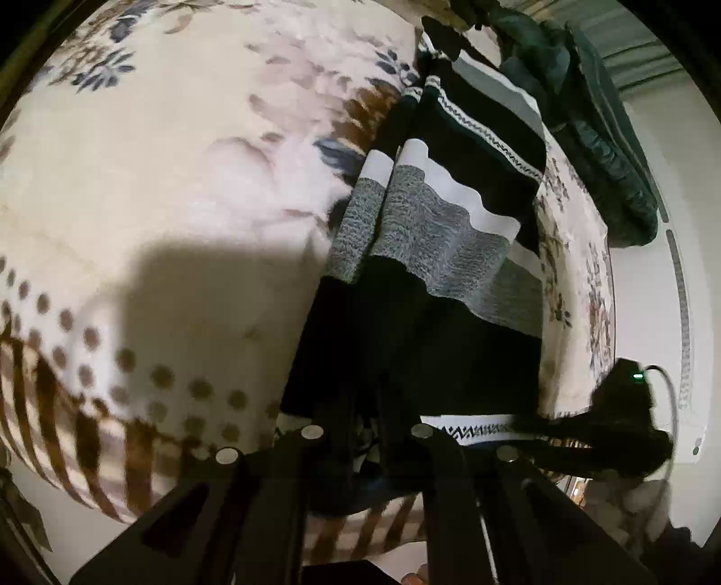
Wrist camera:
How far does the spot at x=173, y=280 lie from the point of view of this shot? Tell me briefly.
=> Depth: 10.5 cm.
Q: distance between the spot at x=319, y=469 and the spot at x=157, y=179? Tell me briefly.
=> Estimated: 14.6 cm.
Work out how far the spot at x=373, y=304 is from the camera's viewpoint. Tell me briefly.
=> 15.0 cm from the camera.
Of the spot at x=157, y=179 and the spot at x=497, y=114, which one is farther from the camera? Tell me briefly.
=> That would be the spot at x=497, y=114.
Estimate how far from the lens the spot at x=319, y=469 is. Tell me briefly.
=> It's roughly 6.8 cm from the lens.
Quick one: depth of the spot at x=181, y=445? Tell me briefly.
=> That's 9.7 cm.
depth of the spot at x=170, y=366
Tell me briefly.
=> The spot at x=170, y=366 sits about 10.0 cm away.
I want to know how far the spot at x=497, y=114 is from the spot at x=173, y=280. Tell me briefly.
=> Just about 33.6 cm.
